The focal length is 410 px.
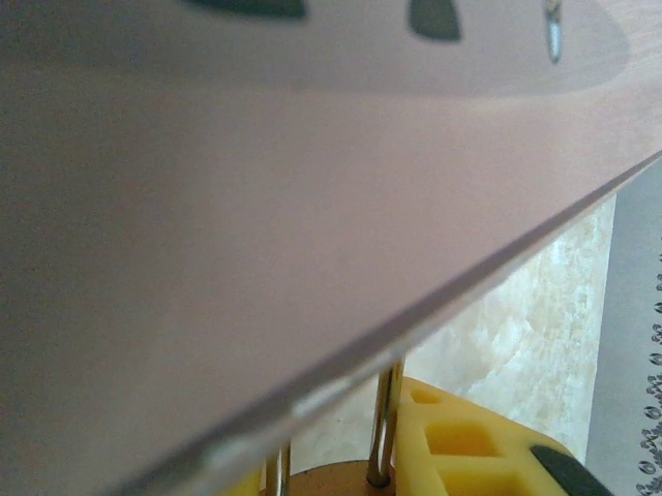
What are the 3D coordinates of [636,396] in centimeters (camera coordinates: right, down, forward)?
(36.0, 16.7, 46.4)

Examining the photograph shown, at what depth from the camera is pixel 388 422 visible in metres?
0.073

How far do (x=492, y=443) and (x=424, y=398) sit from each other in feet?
0.055

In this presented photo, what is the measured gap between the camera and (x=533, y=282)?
284mm

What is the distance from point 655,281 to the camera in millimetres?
476

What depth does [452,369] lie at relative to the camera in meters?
0.208

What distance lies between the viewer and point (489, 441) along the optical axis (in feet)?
0.211

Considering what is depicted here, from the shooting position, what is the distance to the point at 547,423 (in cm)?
32.8

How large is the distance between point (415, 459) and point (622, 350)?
55.1 centimetres

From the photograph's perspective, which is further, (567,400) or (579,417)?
(579,417)

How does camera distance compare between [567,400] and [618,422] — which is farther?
[618,422]

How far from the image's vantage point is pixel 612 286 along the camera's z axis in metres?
0.503

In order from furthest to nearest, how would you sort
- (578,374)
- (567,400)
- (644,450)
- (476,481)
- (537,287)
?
1. (644,450)
2. (578,374)
3. (567,400)
4. (537,287)
5. (476,481)

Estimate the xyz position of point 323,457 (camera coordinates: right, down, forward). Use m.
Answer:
(0.000, 0.074, 0.145)

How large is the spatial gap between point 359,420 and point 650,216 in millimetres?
582

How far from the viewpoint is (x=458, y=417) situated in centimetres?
7.1

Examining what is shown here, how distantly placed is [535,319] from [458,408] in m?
0.254

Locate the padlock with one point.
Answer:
(331, 484)
